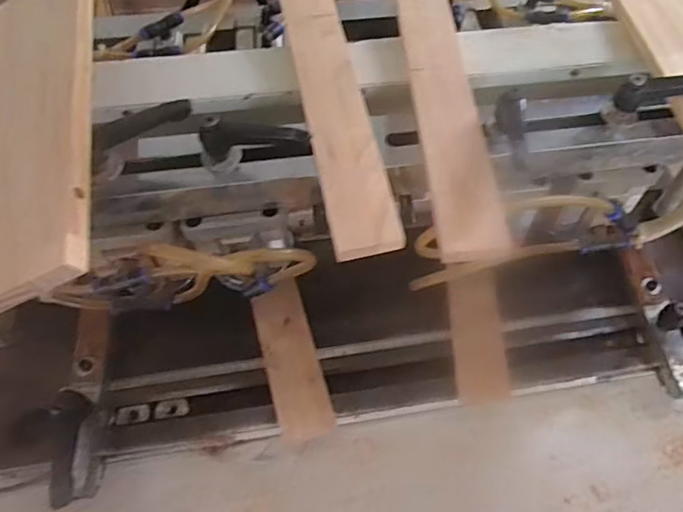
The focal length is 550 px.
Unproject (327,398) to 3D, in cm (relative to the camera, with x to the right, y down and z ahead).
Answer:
(-0.9, 12.3, 50.7)

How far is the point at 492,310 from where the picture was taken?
52.6cm

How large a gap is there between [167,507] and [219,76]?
37.3 cm

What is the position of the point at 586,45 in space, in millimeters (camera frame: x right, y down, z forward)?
(222, -191, 454)

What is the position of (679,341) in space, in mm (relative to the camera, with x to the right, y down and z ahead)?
(323, 80, 503)

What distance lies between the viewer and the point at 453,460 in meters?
0.505

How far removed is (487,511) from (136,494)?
11.67 inches

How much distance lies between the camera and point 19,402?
1.741 feet

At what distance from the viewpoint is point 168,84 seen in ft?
1.530

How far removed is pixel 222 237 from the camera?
0.458m

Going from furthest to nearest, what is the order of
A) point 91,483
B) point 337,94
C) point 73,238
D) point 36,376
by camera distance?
point 36,376 → point 91,483 → point 337,94 → point 73,238

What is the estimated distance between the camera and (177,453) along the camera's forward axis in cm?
51.9

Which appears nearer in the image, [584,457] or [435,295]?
[584,457]

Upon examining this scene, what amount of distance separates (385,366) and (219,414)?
0.156m

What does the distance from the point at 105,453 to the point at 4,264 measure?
0.772 ft

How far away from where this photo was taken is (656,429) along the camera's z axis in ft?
1.675

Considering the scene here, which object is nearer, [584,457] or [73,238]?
[73,238]

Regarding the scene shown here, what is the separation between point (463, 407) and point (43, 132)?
0.405 m

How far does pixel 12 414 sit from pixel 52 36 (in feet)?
1.073

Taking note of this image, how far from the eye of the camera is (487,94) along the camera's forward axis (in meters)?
0.420

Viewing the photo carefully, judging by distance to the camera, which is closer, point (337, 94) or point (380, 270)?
point (337, 94)

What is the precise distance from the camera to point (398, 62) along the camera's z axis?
0.468 meters

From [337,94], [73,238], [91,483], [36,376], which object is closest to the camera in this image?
[73,238]
